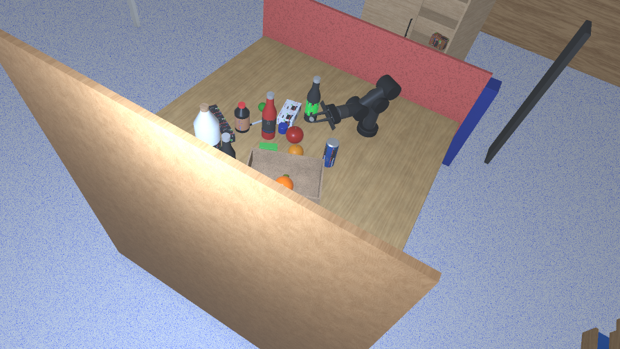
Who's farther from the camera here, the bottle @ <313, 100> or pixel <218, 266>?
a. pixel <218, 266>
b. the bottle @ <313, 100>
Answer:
b
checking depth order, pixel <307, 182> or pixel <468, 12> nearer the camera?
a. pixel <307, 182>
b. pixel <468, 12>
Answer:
a
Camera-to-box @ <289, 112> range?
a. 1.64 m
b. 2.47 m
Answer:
a
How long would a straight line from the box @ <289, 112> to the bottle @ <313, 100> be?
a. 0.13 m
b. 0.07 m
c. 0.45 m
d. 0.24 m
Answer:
a
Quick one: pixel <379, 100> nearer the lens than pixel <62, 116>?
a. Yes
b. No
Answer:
b
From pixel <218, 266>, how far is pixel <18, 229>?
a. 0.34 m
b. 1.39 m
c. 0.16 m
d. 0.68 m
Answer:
b
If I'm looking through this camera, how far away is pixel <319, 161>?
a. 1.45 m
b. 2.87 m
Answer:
a
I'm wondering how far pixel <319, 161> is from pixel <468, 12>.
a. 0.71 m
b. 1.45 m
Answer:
b
